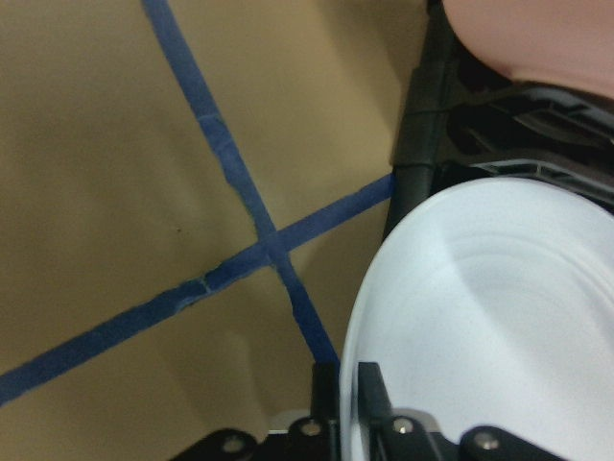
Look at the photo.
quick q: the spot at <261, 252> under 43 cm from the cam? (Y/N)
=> Y
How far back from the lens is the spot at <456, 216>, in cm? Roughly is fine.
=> The spot at <456, 216> sits about 18 cm away.
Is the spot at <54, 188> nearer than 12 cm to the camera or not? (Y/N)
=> N
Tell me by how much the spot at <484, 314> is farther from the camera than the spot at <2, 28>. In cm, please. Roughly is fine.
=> Just about 4 cm.
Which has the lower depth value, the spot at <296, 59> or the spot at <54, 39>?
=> The spot at <54, 39> is nearer.
